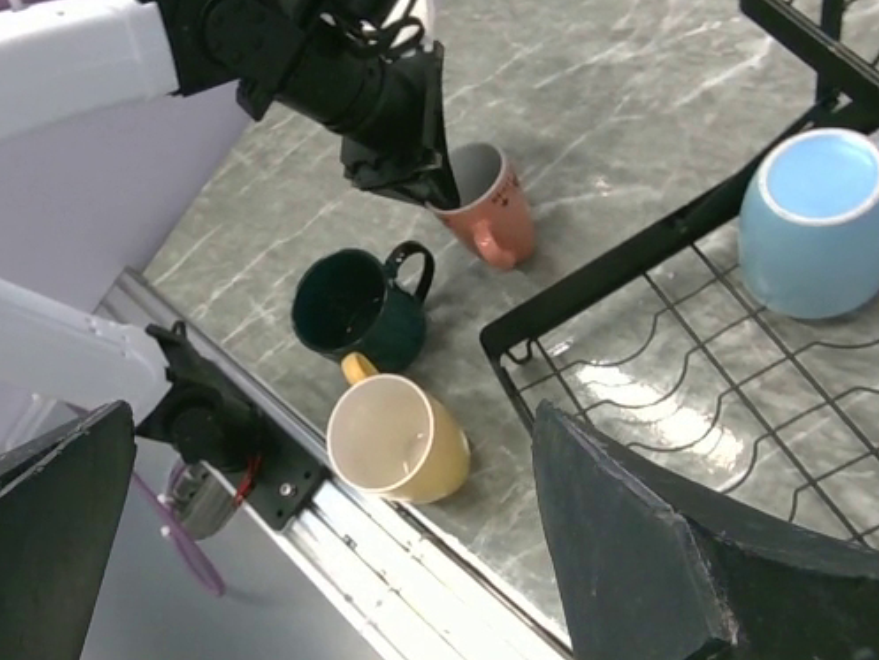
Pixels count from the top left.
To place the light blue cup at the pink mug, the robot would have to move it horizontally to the left in the image.
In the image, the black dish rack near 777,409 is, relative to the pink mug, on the right.
